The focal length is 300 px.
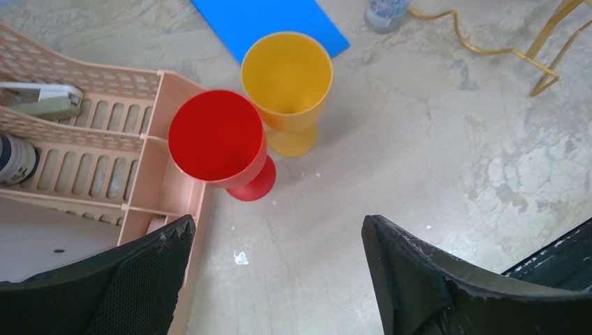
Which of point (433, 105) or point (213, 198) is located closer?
point (213, 198)

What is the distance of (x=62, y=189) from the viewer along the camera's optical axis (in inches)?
15.92

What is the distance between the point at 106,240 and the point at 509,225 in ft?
1.662

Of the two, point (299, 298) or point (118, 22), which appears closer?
point (299, 298)

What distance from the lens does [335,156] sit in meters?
0.424

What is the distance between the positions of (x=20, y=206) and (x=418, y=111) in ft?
1.779

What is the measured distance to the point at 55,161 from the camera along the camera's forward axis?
0.412 m

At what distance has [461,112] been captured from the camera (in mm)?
443

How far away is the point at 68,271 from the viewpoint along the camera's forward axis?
7.9 cm

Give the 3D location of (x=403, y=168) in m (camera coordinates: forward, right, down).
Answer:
(0.422, 0.144, -0.003)

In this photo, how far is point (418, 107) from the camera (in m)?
0.443

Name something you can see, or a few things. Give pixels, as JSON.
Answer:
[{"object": "yellow glass", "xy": [287, 73]}, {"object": "red glass", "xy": [217, 136]}]

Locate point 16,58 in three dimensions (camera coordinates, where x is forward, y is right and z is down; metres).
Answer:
(0.357, -0.341, -0.134)

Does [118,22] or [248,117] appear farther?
[118,22]

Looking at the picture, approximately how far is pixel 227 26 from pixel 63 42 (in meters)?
0.257

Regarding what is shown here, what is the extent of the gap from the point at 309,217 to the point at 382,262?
0.279m

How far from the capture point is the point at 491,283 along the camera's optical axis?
2.69 inches

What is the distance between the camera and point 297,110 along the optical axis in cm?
36.3
